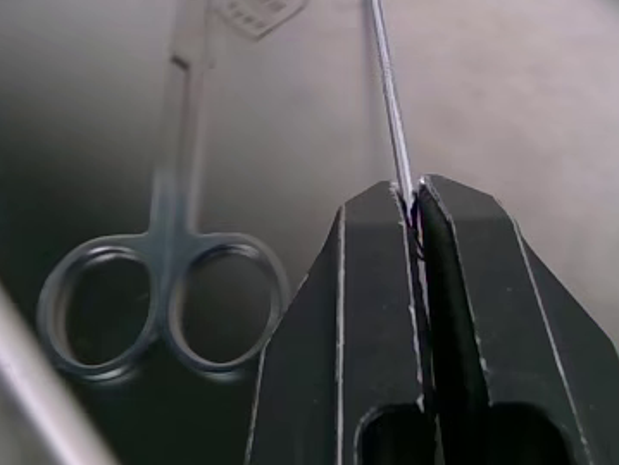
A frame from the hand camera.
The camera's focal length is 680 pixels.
Which is closest to the camera between the spot at x=438, y=228 and the spot at x=421, y=47? -> The spot at x=438, y=228.
Please compute the straight-line distance between the spot at x=342, y=136 and the spot at x=218, y=73. -> About 31 mm.
What's the depth to the spot at x=299, y=54? -> About 143 mm.
At what distance from the camera does the spot at x=316, y=150 appear? -> About 134 mm.
Let me check the distance from the spot at x=195, y=97 to the spot at x=316, y=150. -> About 29 mm.
